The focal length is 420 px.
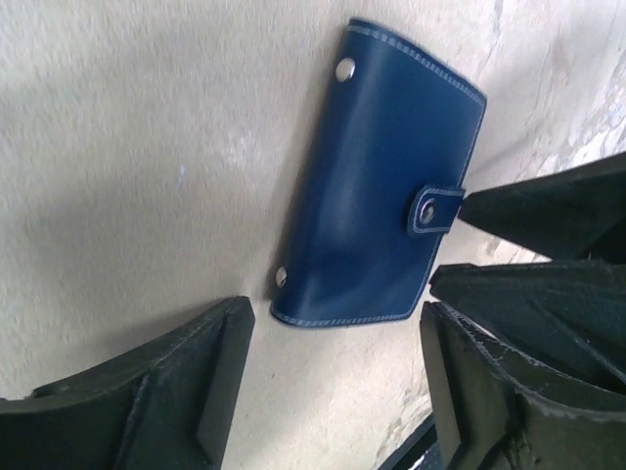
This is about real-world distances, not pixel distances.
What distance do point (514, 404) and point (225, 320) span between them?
0.269 ft

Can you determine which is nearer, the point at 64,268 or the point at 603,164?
the point at 64,268

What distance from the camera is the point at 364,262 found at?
162mm

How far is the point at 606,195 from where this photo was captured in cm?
14.9

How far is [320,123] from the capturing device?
145 mm

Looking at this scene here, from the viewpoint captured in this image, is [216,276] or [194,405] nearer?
[194,405]

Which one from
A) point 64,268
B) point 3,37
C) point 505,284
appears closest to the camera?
point 3,37

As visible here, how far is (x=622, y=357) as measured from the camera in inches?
4.85

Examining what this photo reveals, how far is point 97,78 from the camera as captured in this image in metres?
0.11

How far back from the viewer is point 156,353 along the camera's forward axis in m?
0.09

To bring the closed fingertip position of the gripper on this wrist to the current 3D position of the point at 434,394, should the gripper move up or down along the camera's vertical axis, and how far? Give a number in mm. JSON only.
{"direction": "down", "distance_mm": 23}

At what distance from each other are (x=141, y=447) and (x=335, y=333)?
12.4cm

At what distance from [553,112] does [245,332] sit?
0.21 m

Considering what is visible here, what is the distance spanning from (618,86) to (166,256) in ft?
1.02

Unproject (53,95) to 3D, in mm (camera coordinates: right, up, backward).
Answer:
(-59, 32, -103)

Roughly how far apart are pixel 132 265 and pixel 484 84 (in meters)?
0.17

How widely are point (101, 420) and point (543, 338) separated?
0.13m

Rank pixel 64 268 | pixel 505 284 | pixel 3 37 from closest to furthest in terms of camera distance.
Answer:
pixel 3 37, pixel 64 268, pixel 505 284

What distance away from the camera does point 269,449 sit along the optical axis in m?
0.20

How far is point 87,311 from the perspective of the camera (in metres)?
0.13

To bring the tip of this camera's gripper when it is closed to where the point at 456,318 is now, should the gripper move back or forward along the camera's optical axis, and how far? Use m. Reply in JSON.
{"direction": "back", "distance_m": 0.033}

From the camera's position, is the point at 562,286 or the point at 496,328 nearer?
the point at 562,286

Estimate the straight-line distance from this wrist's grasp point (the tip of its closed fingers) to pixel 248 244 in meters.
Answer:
0.04

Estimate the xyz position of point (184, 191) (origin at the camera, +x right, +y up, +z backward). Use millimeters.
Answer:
(-37, 13, -129)

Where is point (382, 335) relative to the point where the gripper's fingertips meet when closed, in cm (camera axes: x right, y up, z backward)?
(2.9, -2.7, -6.8)

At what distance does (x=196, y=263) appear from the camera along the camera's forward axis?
140mm

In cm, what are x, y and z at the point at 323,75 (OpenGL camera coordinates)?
(0.4, 5.3, -14.0)
